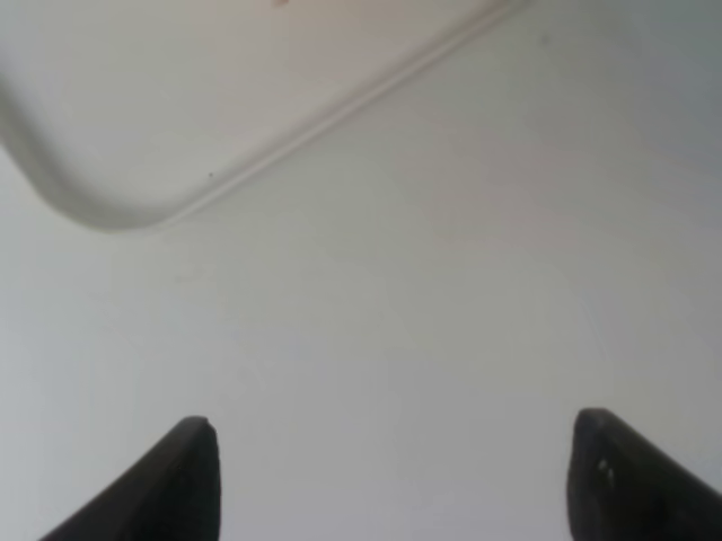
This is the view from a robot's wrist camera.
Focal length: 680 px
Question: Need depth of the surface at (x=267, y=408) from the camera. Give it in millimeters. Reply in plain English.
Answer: The estimated depth of the surface at (x=267, y=408) from the camera is 273 millimeters.

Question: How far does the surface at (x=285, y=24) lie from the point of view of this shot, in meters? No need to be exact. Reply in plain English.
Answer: The camera sees the surface at (x=285, y=24) at a depth of 0.26 meters.

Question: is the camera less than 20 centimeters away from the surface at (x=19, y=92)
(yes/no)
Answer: No

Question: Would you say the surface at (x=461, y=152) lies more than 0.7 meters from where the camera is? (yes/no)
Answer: No

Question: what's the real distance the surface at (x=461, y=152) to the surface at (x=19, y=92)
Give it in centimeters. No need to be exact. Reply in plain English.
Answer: The estimated distance from the surface at (x=19, y=92) to the surface at (x=461, y=152) is 16 centimeters.

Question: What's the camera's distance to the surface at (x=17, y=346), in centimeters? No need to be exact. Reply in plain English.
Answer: In this image, the depth of the surface at (x=17, y=346) is roughly 25 centimeters.

